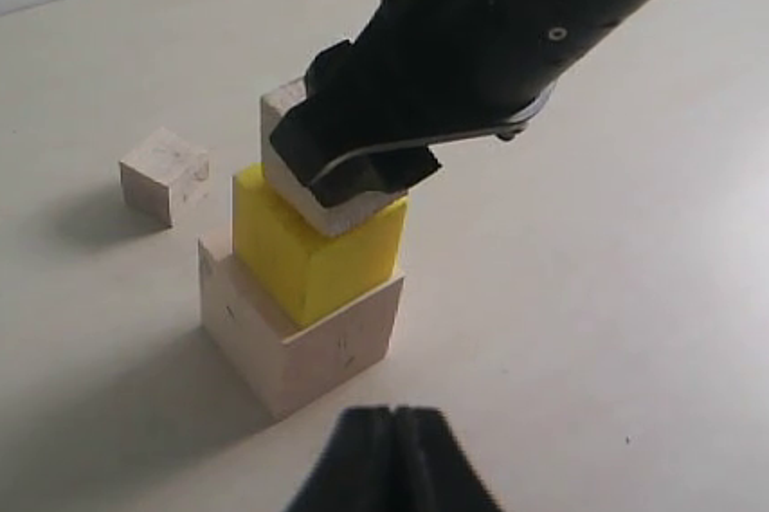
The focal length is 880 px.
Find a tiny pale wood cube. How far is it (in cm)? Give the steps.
Location: (164, 173)
Opposite edges: (133, 206), (193, 146)
Size in the image = sqrt((193 - 133)^2 + (206 - 146)^2) = 85 px
Real size ≈ 5.5 cm
Depth = focal length * real size / size in the image = 880 * 5.5 / 85 = 56.9 cm
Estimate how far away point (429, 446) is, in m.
0.103
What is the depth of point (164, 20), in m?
0.710
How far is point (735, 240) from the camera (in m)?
0.625
